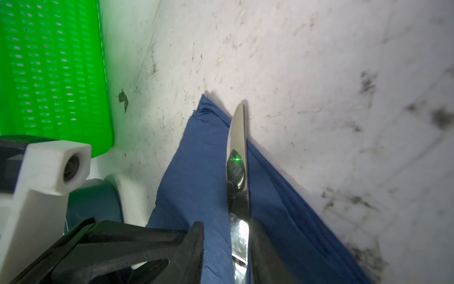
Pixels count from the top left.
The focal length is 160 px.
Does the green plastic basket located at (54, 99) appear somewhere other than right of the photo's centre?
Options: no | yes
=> yes
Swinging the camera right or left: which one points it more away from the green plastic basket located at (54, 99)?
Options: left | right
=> right
